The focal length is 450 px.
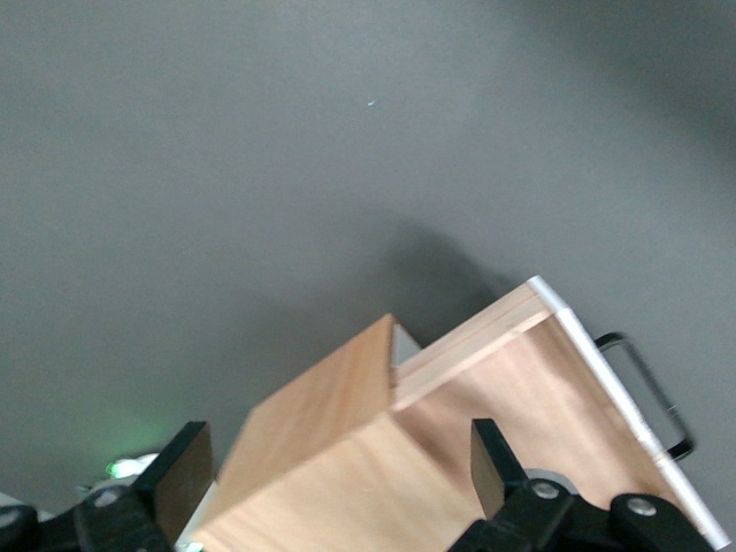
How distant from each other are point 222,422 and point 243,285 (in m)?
0.232

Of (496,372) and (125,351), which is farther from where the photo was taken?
(125,351)

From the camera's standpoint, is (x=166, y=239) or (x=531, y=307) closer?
(x=531, y=307)

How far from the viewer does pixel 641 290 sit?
0.539 m

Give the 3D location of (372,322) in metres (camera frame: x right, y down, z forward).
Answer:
(0.001, 0.054, 0.585)

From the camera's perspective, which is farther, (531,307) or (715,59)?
(715,59)

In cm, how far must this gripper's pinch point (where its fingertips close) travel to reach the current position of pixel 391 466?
25.7

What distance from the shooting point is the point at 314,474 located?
0.411 meters

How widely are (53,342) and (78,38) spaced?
0.411 metres

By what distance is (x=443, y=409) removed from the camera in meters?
0.481

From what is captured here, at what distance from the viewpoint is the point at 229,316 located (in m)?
0.599

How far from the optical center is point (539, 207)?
0.511 metres

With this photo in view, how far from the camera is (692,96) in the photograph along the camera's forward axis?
45.7 cm

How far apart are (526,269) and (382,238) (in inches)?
7.03

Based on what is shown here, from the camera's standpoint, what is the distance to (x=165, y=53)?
48.3cm

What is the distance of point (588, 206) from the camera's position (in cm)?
50.7

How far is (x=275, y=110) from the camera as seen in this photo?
0.496 m

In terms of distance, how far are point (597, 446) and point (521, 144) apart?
0.340 meters

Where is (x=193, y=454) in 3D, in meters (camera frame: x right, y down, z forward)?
(-0.055, 0.054, 0.137)

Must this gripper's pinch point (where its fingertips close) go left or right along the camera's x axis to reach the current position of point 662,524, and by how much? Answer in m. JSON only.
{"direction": "right", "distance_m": 0.070}

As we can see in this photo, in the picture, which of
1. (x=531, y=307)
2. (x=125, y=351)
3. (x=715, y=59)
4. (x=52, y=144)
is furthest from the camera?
(x=125, y=351)

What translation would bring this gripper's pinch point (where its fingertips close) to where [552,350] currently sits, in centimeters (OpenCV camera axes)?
(18.9, 0.6, 27.4)

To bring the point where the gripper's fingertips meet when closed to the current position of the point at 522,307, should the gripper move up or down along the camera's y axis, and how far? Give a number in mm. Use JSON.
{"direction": "up", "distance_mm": 38}

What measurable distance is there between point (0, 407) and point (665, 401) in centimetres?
97.5

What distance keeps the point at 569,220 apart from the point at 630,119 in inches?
4.74

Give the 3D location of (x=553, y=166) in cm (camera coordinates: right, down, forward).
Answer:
(20.3, -12.8, 49.4)

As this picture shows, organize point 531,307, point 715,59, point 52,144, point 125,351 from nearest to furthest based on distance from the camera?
point 531,307
point 715,59
point 52,144
point 125,351
